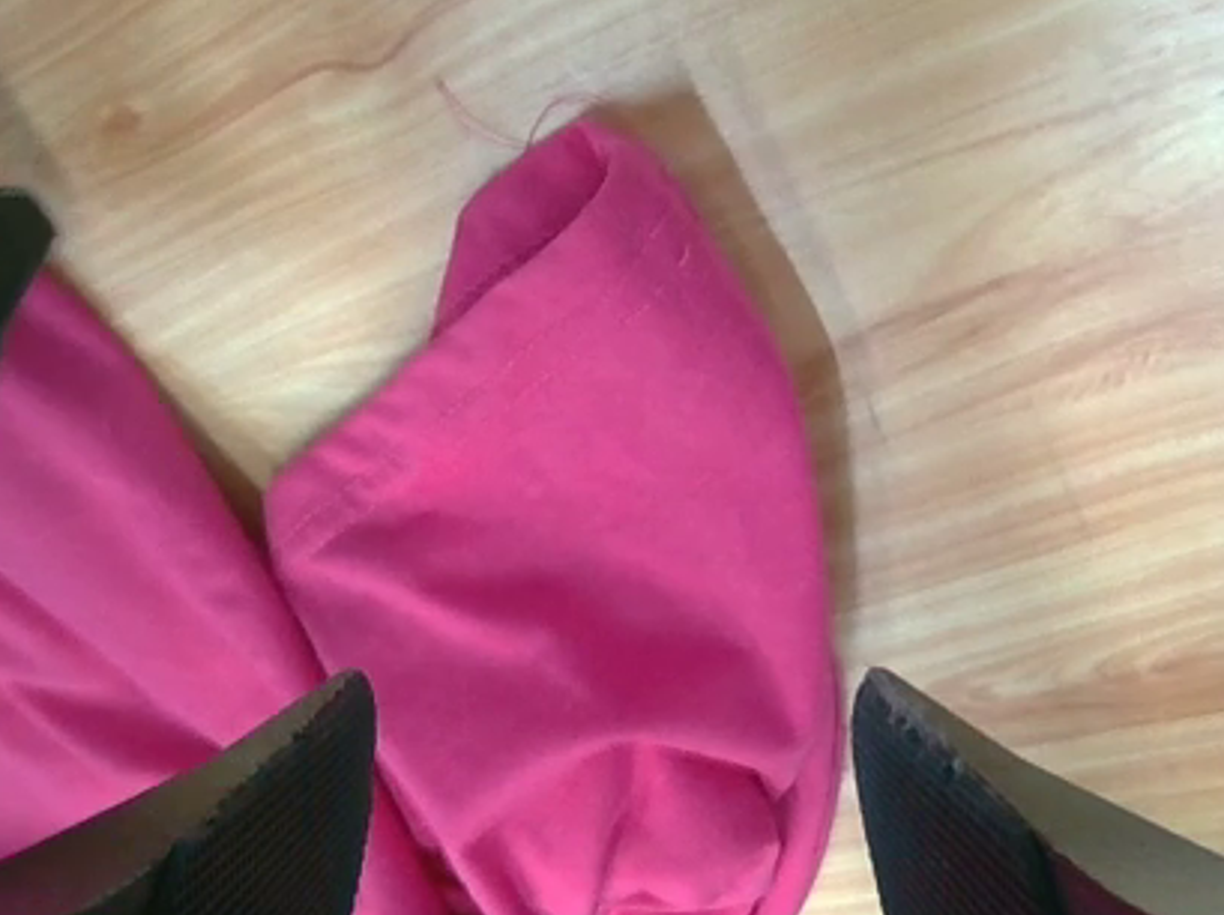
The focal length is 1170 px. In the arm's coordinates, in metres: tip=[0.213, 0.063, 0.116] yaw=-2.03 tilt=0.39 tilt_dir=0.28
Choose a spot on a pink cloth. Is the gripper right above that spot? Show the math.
Pink cloth: at (561, 548)
Going straight down, the gripper lands at: (747, 391)
Gap right in the image ~ -0.040 m
Gap up in the image ~ -0.044 m
Image right, in the arm's axes = (cos(yaw), sin(yaw)) = (cos(-2.03), sin(-2.03)) = (-0.443, -0.896)
Image up, in the arm's axes = (-sin(yaw), cos(yaw)) = (0.896, -0.443)
Move = gap right * image right + gap up * image up = -0.040 * (-0.443, -0.896) + (-0.044) * (0.896, -0.443) = (-0.022, 0.055) m
Target = tip + move = (0.213, 0.063) + (-0.022, 0.055) = (0.191, 0.118) m
Length of the move = sqrt((-0.022)**2 + 0.055**2) = 0.059 m
Lined up (within 0.02 m)? 0.059 >= 0.02, so no
